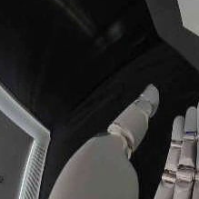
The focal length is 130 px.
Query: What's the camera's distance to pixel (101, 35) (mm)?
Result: 1263
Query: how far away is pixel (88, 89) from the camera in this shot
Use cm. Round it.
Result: 167
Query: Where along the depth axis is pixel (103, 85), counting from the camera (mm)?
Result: 1623
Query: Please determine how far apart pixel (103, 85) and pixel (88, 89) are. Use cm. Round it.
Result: 19
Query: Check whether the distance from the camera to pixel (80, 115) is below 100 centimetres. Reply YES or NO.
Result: NO
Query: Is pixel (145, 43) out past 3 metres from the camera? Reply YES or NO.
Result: NO
